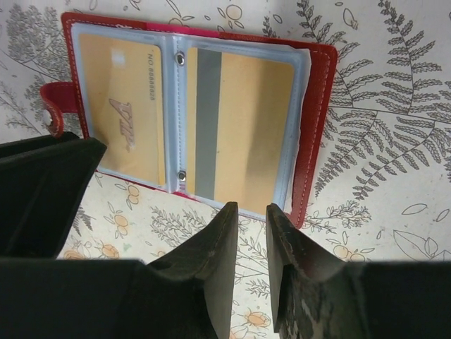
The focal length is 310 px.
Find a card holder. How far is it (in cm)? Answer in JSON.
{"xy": [203, 116], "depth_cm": 16.2}
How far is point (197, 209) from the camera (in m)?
0.209
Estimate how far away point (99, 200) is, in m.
0.241
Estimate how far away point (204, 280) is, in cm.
6.1
